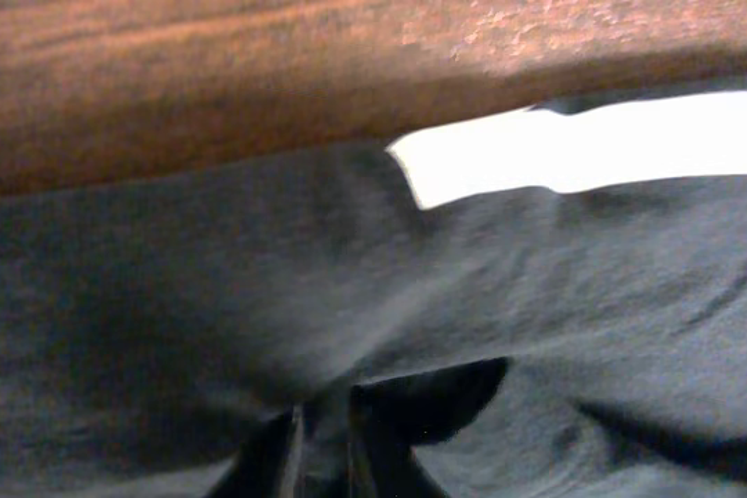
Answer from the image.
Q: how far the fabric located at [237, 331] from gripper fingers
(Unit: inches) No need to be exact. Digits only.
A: 1
